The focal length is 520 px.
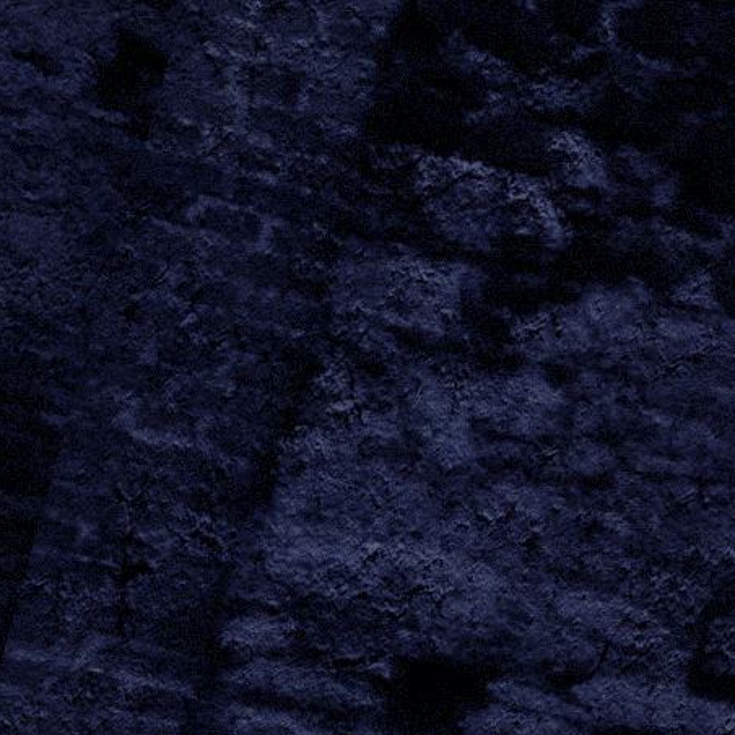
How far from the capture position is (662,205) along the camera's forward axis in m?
1.12

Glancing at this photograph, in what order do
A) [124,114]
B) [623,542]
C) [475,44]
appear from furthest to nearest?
1. [124,114]
2. [623,542]
3. [475,44]

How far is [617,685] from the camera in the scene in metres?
1.22

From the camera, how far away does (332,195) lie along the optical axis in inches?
44.7

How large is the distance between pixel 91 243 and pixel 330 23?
1.22m

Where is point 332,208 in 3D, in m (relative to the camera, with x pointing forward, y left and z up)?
(1.14, 0.07, 0.35)

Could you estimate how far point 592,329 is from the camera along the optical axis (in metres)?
1.15

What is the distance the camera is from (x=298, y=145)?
3.70 ft

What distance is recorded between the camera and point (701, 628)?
120 centimetres

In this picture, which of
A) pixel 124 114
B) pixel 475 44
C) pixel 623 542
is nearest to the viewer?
pixel 475 44

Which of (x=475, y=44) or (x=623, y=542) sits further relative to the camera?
(x=623, y=542)

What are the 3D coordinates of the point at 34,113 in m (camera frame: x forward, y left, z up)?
(1.84, 1.13, 0.88)

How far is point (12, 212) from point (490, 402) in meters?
1.77

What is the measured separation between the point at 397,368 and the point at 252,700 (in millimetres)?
815

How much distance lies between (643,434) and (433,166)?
0.78 m

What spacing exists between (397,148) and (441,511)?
819 millimetres

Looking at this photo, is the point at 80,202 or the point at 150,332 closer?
the point at 150,332

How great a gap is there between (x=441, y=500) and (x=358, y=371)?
35cm

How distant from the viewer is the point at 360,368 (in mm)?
1168

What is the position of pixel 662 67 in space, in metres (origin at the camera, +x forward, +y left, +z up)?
(1.09, -0.67, 0.68)

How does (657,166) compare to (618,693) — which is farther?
(618,693)

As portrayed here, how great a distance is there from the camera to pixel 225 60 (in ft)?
3.66

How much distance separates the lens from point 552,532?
119 cm
